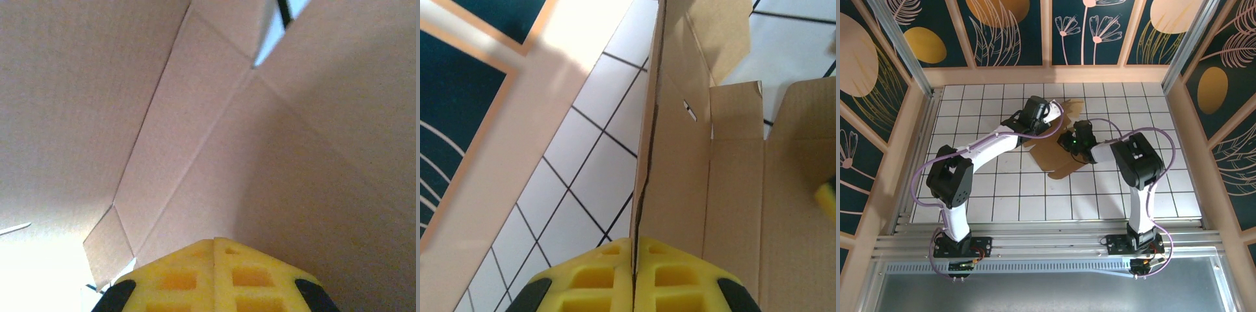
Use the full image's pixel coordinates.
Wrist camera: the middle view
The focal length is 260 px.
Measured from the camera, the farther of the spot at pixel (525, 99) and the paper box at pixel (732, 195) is the spot at pixel (525, 99).
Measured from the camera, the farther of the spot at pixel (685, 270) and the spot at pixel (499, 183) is the spot at pixel (499, 183).
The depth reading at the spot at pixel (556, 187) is 39.7 centimetres.
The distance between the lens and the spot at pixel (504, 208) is 44.9 centimetres.
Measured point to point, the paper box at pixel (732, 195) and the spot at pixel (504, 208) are 38.2 centimetres apart.
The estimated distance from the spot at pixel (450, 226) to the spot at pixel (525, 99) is 23.8 centimetres.
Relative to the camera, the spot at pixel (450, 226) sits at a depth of 40.5 centimetres.
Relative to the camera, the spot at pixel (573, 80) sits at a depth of 40.7 centimetres.
